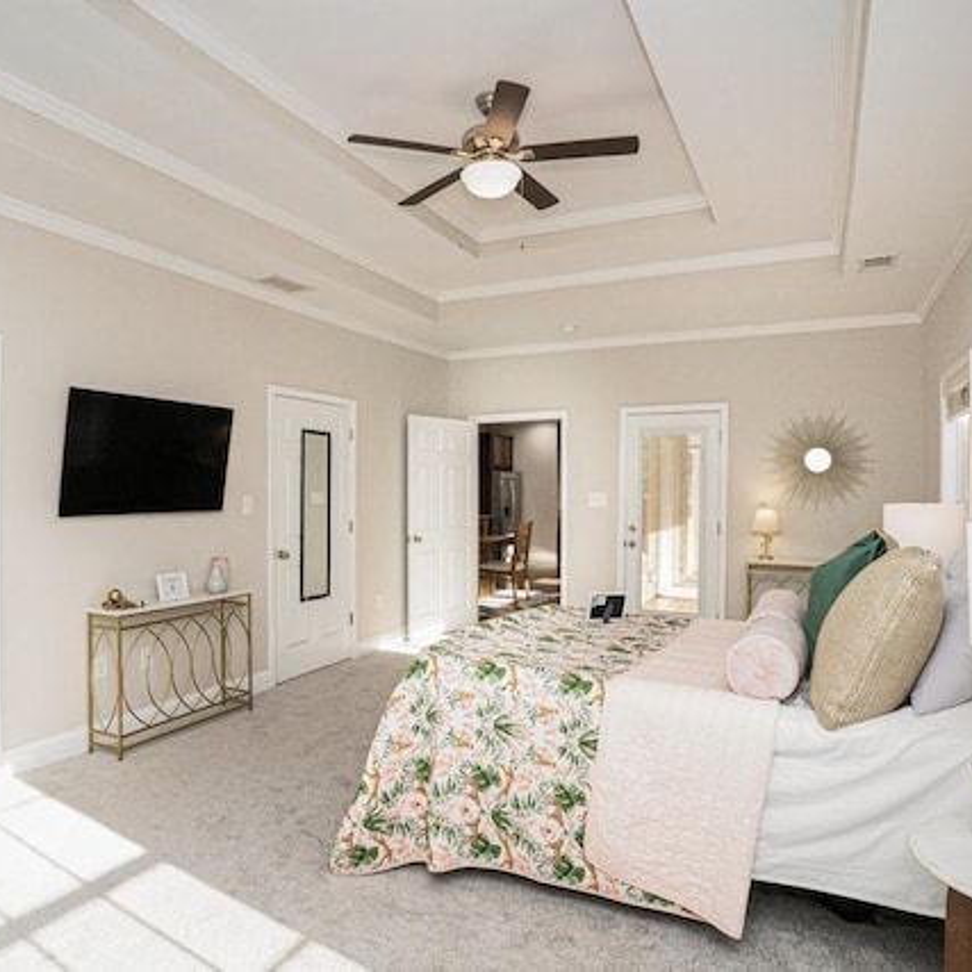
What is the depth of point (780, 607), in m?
3.027
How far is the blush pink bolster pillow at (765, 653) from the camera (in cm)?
224.8
